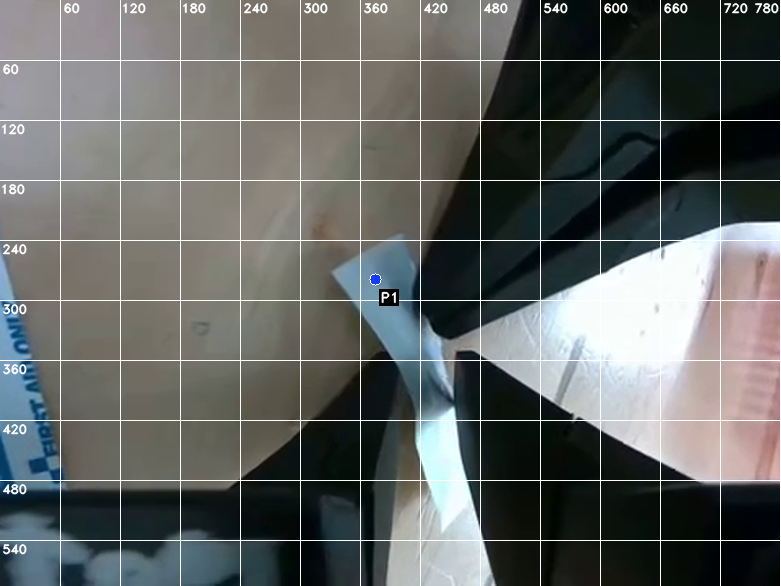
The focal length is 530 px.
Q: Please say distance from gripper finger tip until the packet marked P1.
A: approximately 25mm
